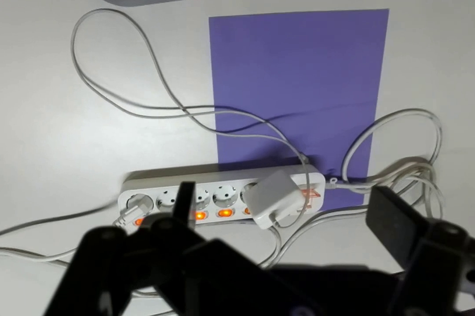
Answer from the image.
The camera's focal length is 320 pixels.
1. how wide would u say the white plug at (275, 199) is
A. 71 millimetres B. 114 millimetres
A.
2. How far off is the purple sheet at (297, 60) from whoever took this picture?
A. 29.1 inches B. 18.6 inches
B.
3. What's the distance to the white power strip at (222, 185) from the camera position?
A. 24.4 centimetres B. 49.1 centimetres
B.
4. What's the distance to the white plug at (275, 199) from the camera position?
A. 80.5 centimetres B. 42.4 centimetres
B.
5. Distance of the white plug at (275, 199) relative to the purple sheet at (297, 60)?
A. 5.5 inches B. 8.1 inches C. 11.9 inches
B.
